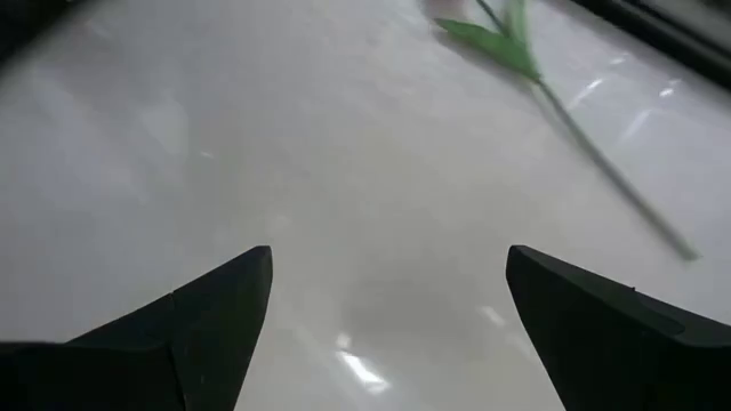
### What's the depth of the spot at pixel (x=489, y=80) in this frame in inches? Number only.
13

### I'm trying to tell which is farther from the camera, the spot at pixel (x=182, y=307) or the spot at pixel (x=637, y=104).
spot at pixel (x=637, y=104)

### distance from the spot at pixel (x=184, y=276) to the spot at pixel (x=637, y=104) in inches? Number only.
16

